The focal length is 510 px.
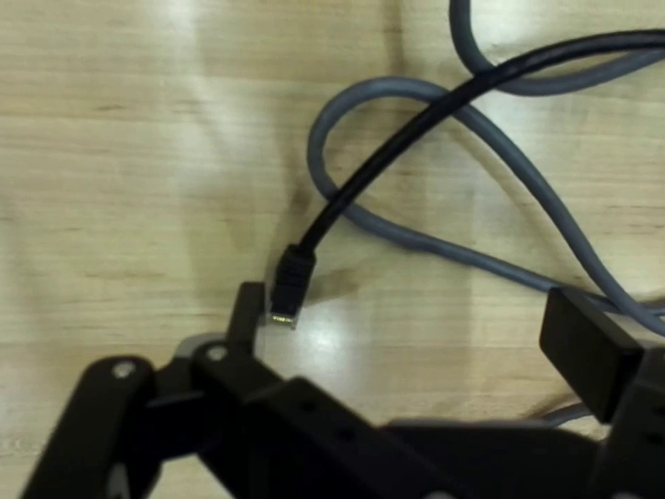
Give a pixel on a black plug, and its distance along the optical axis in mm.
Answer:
(291,280), 175 mm

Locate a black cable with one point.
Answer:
(404,135)

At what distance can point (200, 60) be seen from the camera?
0.16 metres

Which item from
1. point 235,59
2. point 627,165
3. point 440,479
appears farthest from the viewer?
point 627,165

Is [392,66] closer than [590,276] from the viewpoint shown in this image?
Yes

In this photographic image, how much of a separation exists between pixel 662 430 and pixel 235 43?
0.484ft

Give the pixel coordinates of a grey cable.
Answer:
(535, 181)

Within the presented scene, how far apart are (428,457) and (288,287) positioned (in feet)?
0.32

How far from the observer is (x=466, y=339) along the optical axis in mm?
204

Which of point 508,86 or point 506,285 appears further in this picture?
point 506,285

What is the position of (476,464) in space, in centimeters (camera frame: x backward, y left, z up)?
(-8.5, -2.4, -3.6)

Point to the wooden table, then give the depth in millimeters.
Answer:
(77, 173), 168 millimeters

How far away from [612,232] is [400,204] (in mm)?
82

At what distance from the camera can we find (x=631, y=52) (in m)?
0.17

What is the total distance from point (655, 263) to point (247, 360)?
0.17 meters

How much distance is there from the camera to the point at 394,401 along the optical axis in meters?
0.21

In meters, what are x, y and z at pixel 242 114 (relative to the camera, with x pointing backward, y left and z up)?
(-0.167, 0.030, 0.045)

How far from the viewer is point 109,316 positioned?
0.19 meters

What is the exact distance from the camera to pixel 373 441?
3.17 inches

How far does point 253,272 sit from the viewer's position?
0.19 meters

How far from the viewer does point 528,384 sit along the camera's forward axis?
0.700 feet
